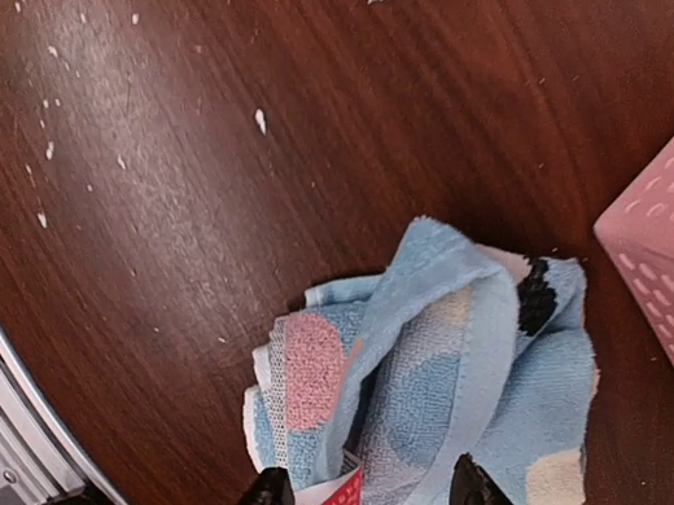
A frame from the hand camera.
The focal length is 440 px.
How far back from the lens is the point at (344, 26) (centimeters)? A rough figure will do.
16 cm.

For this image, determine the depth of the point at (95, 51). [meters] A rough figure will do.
0.16 m.

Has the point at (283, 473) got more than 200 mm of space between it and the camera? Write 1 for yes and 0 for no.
0

